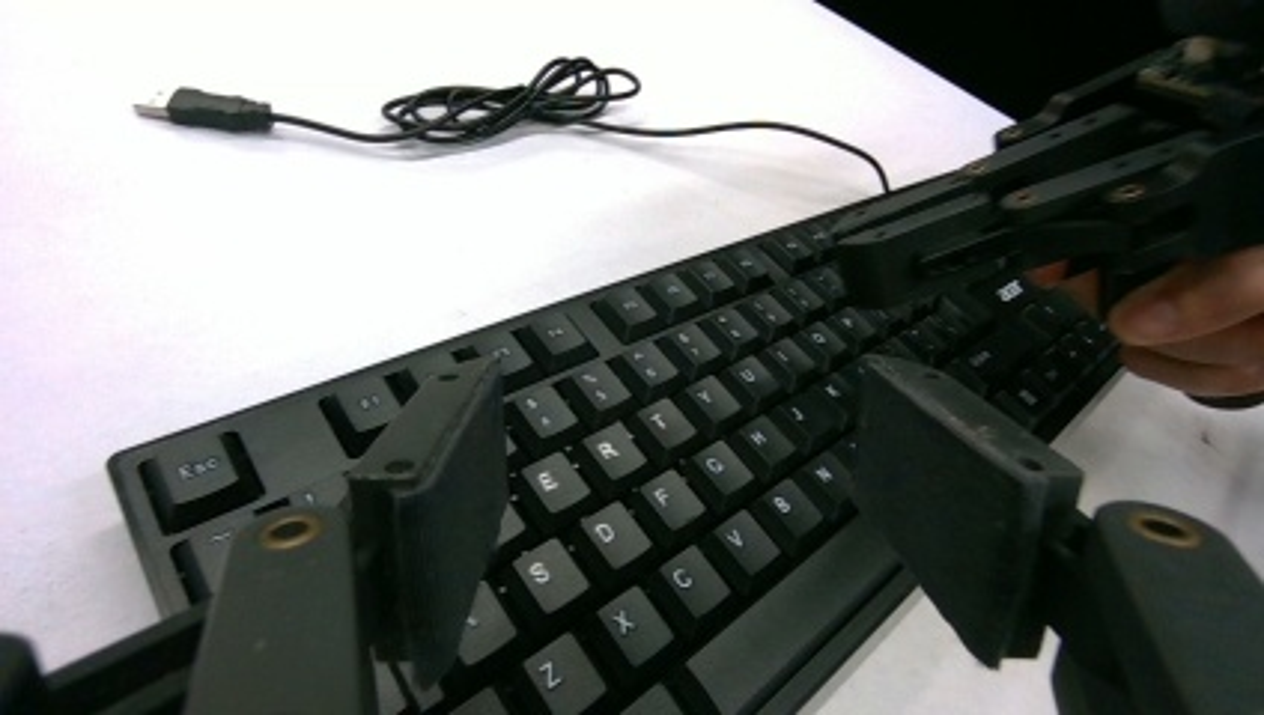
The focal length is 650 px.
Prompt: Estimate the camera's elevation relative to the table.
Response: About 0.159 metres

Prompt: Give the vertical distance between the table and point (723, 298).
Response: About 0.020 metres

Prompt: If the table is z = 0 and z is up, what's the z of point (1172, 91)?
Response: About 0.121 metres

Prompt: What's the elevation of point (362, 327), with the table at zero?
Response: About 0.000 metres

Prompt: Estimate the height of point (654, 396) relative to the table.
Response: About 0.019 metres

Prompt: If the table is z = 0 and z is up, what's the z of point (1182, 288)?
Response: About 0.089 metres

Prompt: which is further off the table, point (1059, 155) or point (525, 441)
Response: Point (1059, 155)

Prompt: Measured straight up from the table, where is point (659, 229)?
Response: About 0.000 metres

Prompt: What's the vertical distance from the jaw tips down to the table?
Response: About 0.076 metres

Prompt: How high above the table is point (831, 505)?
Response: About 0.019 metres

